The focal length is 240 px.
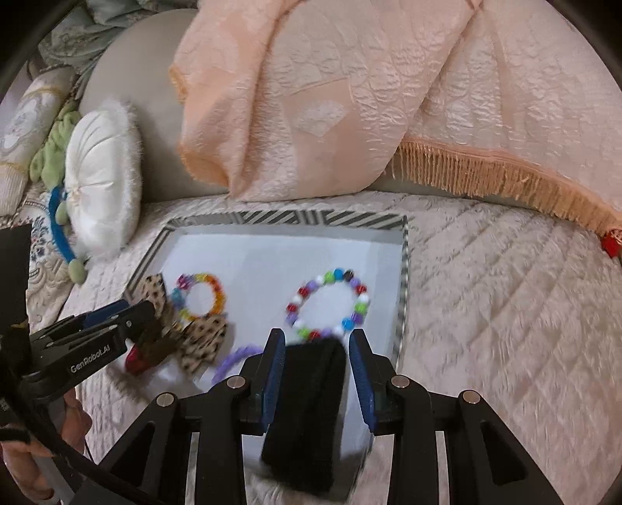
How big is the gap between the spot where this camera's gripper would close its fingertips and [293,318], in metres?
0.076

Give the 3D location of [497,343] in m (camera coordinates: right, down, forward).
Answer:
(0.149, 0.055, 0.145)

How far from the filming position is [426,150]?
0.197 meters

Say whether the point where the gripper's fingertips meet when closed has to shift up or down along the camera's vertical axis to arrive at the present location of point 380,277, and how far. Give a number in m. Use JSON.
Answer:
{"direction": "up", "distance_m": 0.034}

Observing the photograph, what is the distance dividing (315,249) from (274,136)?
6.35 inches

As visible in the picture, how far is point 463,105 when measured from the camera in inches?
5.67

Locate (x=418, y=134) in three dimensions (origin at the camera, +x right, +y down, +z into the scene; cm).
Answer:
(10.3, -13.7, 18.8)

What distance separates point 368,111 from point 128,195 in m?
0.421

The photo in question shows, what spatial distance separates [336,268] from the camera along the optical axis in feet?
0.742

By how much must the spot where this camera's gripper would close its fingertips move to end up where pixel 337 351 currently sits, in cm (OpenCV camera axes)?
(1.6, 1.4, 2.5)

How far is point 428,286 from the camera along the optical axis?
19.3 centimetres

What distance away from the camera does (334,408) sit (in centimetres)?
13.3

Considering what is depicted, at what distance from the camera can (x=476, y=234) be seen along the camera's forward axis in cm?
20.7

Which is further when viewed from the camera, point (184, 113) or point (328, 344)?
point (184, 113)

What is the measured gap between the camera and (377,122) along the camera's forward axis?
0.619 feet

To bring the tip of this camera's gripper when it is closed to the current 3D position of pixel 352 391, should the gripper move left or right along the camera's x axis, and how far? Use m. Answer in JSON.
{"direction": "right", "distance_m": 0.028}

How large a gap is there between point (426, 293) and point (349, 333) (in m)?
0.075

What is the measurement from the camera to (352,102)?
0.612ft

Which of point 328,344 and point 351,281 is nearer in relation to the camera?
point 328,344

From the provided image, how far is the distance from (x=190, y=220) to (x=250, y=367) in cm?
28.3

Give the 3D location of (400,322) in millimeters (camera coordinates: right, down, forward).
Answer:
(59, 31, 153)

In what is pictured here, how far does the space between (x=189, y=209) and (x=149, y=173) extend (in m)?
0.171

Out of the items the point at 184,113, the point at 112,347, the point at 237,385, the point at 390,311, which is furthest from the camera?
the point at 184,113

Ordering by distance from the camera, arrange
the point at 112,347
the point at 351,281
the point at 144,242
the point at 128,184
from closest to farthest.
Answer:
the point at 112,347 < the point at 351,281 < the point at 128,184 < the point at 144,242

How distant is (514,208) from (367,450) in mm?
304

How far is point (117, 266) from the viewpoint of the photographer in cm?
37.4

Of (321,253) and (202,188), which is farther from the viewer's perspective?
(202,188)
